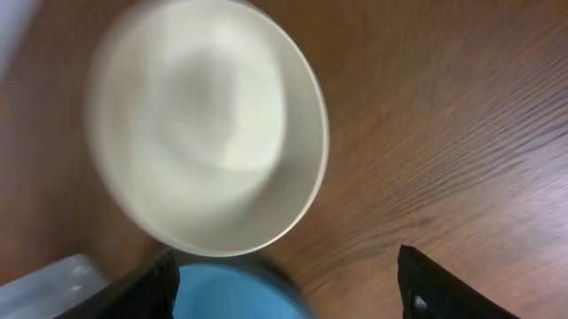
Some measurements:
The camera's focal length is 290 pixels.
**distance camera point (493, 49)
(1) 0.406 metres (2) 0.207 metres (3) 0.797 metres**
2

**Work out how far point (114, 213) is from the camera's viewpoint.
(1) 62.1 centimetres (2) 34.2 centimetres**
2

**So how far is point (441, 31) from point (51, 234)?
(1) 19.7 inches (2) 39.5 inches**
1

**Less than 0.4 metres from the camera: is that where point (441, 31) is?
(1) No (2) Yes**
2

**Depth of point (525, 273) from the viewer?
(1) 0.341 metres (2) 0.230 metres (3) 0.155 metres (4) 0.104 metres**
2

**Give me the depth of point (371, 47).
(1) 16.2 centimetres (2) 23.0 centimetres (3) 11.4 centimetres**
2

